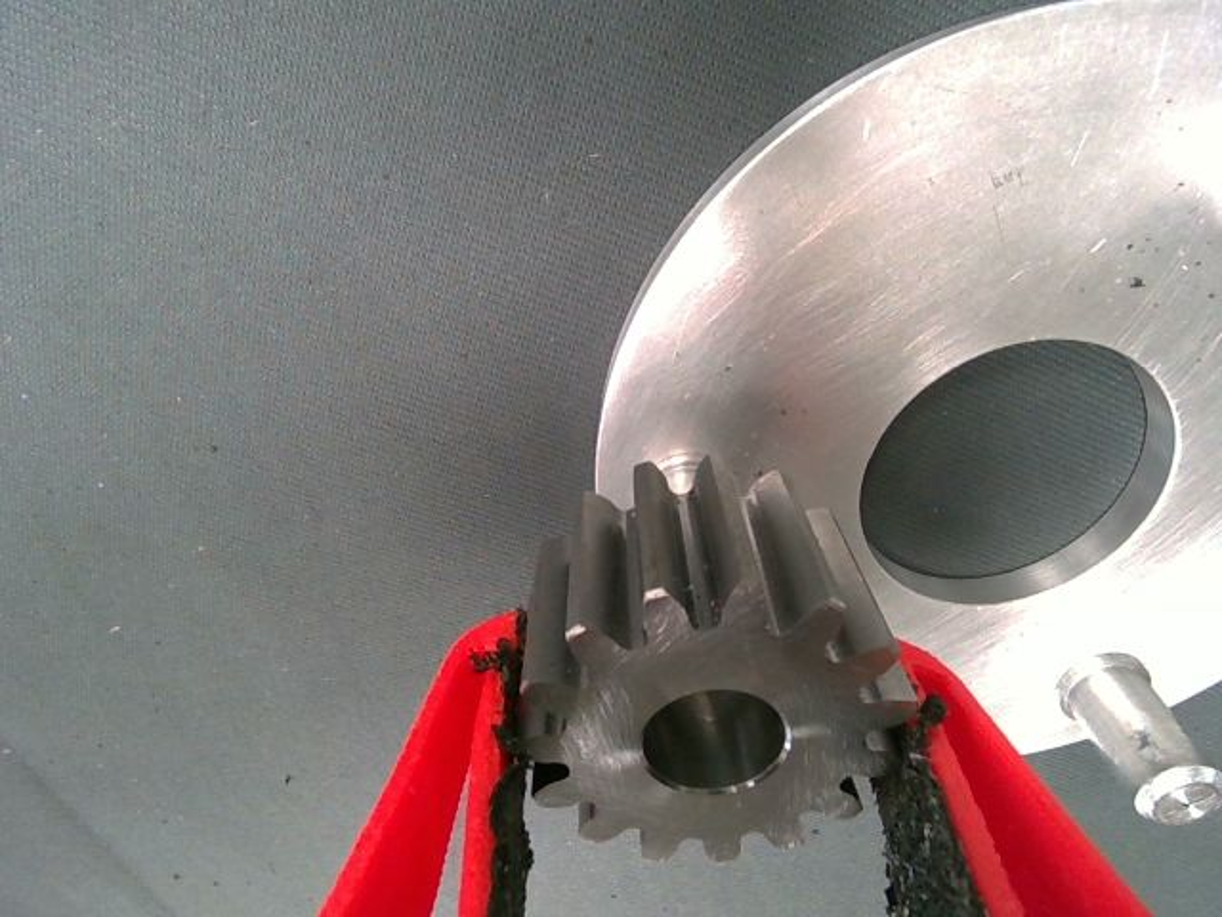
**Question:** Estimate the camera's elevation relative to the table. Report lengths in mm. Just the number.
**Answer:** 109

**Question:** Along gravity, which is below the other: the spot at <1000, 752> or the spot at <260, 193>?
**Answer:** spot at <260, 193>

